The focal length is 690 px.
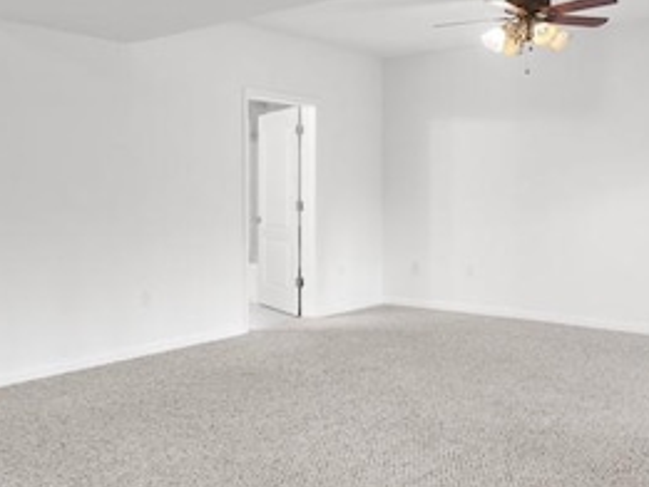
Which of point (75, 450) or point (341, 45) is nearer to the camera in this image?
point (75, 450)

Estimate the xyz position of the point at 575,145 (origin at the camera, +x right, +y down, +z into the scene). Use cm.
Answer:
(220, -90, 622)

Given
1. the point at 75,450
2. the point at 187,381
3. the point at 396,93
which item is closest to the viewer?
the point at 75,450

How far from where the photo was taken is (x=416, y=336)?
5768 mm

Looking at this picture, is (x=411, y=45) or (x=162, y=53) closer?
(x=162, y=53)

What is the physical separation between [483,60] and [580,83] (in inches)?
37.6

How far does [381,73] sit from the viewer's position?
7313 mm

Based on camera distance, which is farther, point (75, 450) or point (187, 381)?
point (187, 381)

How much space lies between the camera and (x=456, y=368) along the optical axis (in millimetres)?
4761

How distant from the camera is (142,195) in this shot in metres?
4.96

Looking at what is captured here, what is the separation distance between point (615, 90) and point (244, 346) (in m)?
3.78

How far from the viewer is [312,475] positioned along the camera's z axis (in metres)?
2.98

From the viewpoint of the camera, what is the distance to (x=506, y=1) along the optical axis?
4734mm

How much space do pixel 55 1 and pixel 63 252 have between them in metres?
1.64

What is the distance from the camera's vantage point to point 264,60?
232 inches

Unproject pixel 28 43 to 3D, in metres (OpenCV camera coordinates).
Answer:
(-1.87, -1.27, 4.16)

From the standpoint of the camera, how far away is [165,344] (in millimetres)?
5182

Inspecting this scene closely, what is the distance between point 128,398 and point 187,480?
4.05ft

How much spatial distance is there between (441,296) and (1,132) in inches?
180

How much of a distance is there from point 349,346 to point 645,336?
245 cm

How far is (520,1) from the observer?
4608mm

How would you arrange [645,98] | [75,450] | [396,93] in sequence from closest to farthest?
[75,450], [645,98], [396,93]

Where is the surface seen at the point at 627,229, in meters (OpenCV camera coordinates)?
(2.55, -0.14, 6.03)
